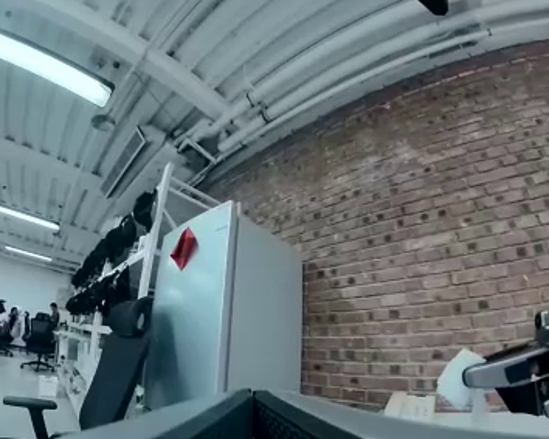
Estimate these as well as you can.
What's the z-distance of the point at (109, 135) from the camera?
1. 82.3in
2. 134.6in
1. 82.3in
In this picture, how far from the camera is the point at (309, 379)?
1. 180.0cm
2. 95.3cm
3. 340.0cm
2. 95.3cm
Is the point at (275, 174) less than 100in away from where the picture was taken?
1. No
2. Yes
2. Yes
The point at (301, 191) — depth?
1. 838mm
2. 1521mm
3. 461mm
2. 1521mm
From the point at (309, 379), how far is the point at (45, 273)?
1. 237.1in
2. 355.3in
1. 237.1in
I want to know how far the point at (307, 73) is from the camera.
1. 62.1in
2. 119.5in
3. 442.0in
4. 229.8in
1. 62.1in
